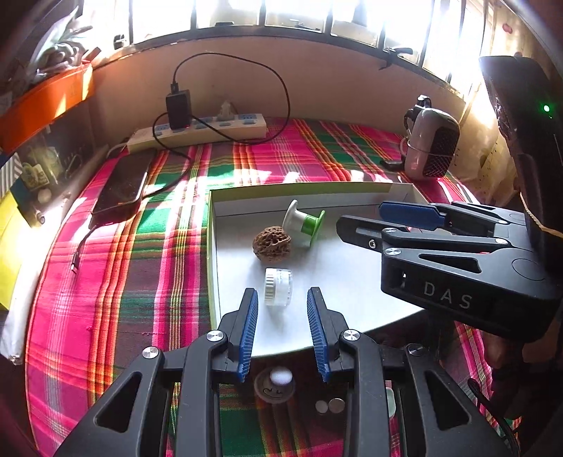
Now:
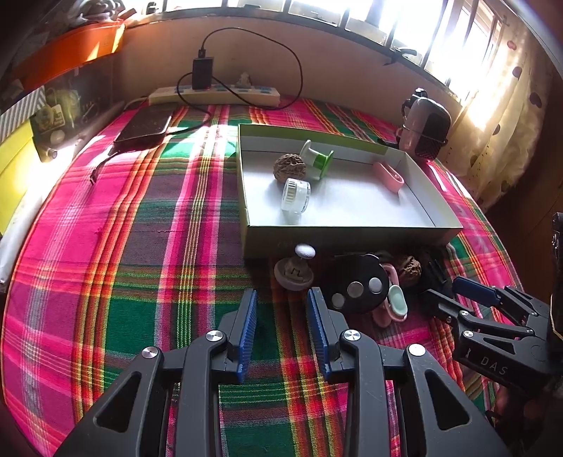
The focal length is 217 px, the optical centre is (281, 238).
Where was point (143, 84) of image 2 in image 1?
[123, 126]
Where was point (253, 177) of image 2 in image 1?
[231, 258]
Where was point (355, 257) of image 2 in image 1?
hidden
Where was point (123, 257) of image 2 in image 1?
[115, 359]
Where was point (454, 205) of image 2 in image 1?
hidden
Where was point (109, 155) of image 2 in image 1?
[89, 229]
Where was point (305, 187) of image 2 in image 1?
[286, 279]
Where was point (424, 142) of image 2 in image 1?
[432, 160]
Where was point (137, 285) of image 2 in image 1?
hidden
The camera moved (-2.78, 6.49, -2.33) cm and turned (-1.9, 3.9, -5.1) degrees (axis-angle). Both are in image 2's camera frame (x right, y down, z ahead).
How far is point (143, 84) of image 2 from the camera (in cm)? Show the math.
In image 1: (123, 126)
Lens distortion: too large to triangulate
Depth ≈ 33.4 cm
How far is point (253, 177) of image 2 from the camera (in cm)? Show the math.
In image 1: (231, 258)
Lens distortion: small
Corrected for the turn = (231, 258) rotated by (1.9, -3.9, 5.1) degrees = (214, 246)
Shift in y = 246 - 177 = 69 px
Pixels from centre = 246 - 238 = 8 px
Depth = (focal length · move down - pixels from centre · move ahead) / shift = (217 · 6.49 - 8 · (-2.33)) / 69 = (1408.33 - (-18.64)) / 69 = 1426.97 / 69 = 20.7 cm
